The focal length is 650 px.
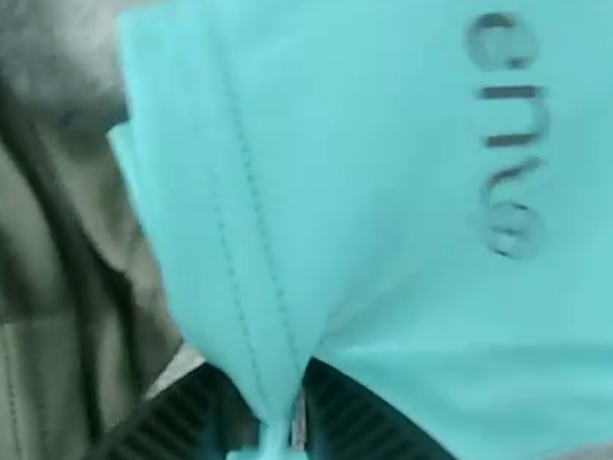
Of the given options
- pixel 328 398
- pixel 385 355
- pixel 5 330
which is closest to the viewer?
pixel 328 398

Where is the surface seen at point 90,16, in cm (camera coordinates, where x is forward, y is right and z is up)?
(15.3, -5.0, 4.9)

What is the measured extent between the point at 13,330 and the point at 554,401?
0.137m

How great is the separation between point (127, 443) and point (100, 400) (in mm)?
74

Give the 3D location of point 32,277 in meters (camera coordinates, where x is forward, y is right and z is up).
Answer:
(0.146, -0.061, -0.011)

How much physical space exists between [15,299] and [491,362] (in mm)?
116

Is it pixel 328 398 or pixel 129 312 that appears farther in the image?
pixel 129 312

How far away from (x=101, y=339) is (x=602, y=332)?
5.08 inches

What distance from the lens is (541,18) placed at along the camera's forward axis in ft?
0.476

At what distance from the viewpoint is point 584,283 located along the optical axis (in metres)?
0.166

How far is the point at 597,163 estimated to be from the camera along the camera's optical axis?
15.7 centimetres

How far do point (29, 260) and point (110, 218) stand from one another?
0.020 metres

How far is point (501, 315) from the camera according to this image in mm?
165

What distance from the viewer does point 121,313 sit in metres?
0.168

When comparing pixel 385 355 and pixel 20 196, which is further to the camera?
pixel 385 355

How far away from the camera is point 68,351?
154 millimetres

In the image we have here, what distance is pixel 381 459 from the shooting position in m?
0.097

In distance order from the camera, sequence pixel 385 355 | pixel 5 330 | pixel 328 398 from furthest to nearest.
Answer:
1. pixel 385 355
2. pixel 5 330
3. pixel 328 398

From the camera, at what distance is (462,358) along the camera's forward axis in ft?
0.546

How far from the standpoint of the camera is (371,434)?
0.339 feet

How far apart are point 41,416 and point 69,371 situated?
0.039ft

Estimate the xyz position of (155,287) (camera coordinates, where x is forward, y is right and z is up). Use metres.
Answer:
(0.169, -0.040, -0.015)
